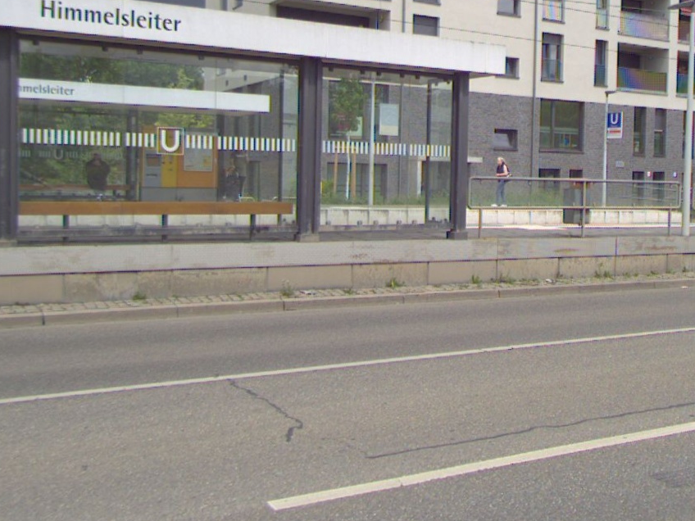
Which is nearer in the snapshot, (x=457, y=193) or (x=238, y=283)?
(x=238, y=283)

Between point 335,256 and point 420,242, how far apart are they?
132cm

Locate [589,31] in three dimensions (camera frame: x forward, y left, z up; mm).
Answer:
(39957, -12507, 11327)

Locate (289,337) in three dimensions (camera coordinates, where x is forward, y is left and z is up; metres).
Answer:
(8.32, 0.56, -0.74)

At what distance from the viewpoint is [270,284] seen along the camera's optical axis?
34.6 ft

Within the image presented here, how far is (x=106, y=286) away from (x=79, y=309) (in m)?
0.51

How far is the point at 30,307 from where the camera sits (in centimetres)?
931

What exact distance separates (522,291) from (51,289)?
6.20 meters

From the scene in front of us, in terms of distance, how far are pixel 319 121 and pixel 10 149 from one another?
3.67 metres

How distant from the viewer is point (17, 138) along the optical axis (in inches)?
366

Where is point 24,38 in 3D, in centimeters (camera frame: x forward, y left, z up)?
(915, 353, 236)

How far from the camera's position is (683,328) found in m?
8.73

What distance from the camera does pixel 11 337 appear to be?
8401 mm

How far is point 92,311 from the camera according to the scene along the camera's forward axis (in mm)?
9177

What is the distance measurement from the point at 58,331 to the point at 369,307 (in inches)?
141

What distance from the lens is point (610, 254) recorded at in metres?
13.0

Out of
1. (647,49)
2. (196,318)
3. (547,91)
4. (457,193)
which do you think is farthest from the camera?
(647,49)

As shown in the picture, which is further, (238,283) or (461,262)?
(461,262)

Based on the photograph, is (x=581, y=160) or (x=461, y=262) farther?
(x=581, y=160)

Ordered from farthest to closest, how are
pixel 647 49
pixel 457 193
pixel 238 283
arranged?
pixel 647 49 > pixel 457 193 > pixel 238 283

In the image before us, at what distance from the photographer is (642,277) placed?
498 inches

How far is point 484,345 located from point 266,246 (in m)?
3.60

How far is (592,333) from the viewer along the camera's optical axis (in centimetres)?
832
